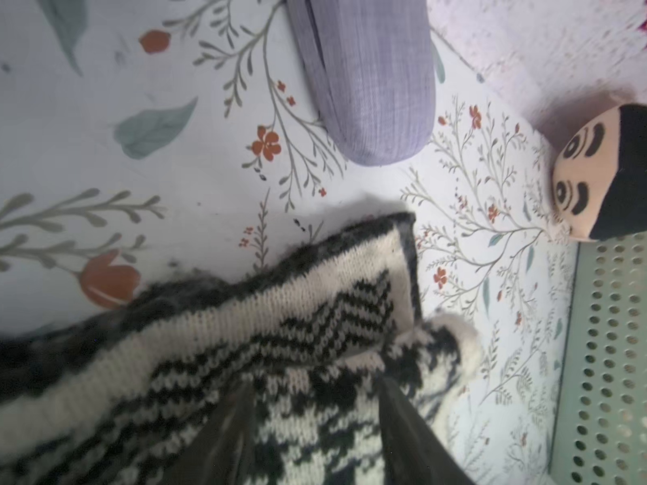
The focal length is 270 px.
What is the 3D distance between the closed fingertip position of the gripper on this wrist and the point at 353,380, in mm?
19

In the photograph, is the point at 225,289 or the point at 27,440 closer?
the point at 27,440

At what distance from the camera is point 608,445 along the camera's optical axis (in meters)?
0.28

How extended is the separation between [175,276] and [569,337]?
41.9cm

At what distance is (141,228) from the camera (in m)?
0.09

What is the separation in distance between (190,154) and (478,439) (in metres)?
0.28

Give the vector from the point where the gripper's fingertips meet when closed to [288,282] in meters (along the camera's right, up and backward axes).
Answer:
(-0.013, 0.035, -0.014)

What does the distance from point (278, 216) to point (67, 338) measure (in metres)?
0.08

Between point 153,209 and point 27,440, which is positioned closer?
point 27,440

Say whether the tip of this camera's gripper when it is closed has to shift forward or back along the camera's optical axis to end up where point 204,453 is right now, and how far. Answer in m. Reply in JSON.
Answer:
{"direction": "back", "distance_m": 0.032}

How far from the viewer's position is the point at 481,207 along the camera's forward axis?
0.21 m

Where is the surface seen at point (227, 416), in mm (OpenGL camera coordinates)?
(-27, -45, -75)

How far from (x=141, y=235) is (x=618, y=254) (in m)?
0.46

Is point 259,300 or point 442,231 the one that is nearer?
point 259,300

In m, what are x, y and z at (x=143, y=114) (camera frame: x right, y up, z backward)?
(-0.062, 0.041, -0.093)

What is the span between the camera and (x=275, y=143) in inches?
4.61

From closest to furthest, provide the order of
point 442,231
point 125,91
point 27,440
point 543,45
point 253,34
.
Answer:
point 27,440, point 125,91, point 253,34, point 442,231, point 543,45

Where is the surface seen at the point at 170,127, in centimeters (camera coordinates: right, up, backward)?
(-5.5, 3.9, -9.7)

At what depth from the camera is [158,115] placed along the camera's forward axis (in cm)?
9.5

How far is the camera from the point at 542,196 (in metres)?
0.28

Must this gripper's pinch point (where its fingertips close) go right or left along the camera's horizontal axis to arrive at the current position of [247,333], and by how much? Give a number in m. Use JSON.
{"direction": "left", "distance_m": 0.027}

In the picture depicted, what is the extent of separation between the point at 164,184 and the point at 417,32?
123 mm

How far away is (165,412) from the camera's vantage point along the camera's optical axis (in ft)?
0.27

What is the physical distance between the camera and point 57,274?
8.0 cm

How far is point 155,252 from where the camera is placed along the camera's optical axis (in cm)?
9.4

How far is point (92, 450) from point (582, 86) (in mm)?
402

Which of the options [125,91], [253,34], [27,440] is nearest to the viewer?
[27,440]
